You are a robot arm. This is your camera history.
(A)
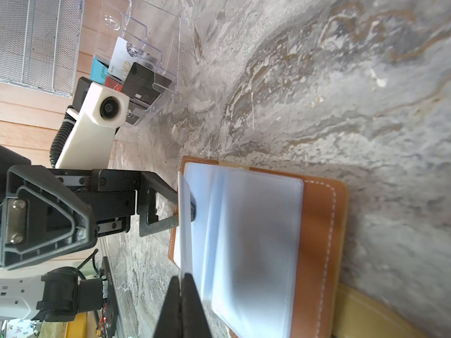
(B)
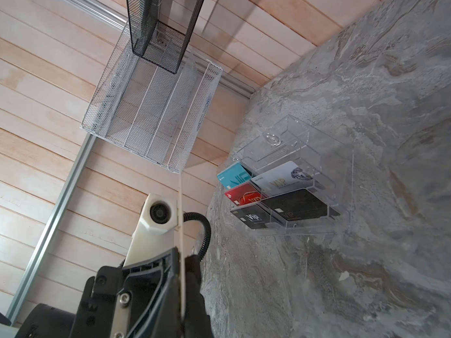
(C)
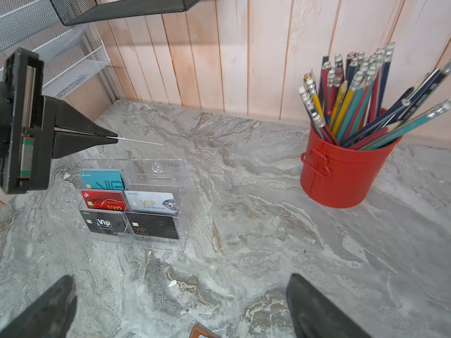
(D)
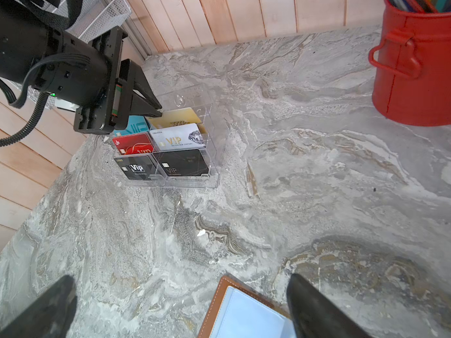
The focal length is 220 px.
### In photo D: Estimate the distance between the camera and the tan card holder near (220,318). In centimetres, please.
23.0 cm.

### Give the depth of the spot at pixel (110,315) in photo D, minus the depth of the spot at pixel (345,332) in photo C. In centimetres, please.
20.4 cm.

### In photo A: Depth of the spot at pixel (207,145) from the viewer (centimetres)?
20.4 cm.

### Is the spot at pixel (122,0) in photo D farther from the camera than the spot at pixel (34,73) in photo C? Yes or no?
Yes.

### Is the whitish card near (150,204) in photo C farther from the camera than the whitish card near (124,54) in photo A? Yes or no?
Yes.

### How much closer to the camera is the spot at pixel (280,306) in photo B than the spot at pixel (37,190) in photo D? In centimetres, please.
22.8 cm.

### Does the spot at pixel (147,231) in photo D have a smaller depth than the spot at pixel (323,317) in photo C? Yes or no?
No.

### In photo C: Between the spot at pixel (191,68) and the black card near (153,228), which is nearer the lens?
The black card near (153,228).

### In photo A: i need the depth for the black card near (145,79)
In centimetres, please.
28.2 cm.

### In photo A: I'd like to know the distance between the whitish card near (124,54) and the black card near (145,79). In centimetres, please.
4.0 cm.

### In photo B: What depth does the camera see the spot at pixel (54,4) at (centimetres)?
58.0 cm.

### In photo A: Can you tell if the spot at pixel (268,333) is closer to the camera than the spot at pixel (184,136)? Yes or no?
Yes.

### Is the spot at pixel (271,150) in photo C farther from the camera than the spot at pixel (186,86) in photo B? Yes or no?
No.

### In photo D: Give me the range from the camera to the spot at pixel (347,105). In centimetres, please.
31.9 cm.

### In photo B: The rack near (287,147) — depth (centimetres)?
29.9 cm.

